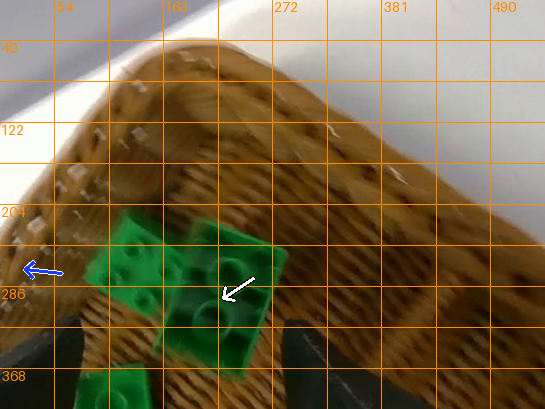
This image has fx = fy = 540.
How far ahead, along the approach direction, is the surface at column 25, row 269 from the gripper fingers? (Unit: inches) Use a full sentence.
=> The surface at column 25, row 269 lies ahead of the gripper tips, along the gripper axis, by 1.8 inches.
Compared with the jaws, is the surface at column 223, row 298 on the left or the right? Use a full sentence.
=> For alignment with the surface at column 223, row 298, the direction of travel is right.
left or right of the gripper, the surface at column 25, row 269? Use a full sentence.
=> To center on the surface at column 25, row 269, the arm must translate left.
